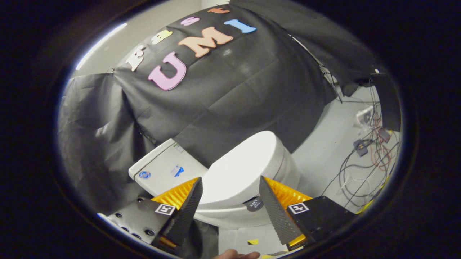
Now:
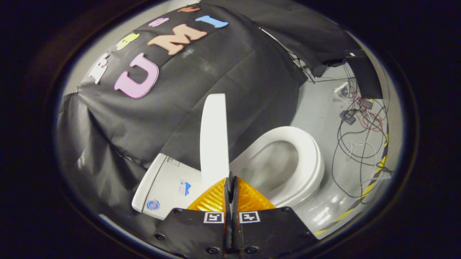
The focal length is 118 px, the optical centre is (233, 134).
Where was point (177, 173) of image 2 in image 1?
[177, 158]
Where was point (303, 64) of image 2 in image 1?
[335, 80]
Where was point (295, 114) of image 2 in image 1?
[310, 133]
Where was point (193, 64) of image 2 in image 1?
[217, 68]
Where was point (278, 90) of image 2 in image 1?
[297, 104]
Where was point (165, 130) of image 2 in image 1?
[183, 121]
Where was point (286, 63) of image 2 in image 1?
[313, 76]
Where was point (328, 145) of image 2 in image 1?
[327, 173]
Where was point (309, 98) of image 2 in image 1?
[330, 117]
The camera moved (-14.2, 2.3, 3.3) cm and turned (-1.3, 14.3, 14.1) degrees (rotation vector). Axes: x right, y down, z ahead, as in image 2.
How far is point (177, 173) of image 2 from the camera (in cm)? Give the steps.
In image 1: (177, 158)
Lens distortion: too large to triangulate
Depth by eye ≈ 40.3 cm
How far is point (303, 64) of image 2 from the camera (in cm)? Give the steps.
In image 1: (335, 80)
Lens distortion: too large to triangulate
Depth by eye ≈ 108.8 cm
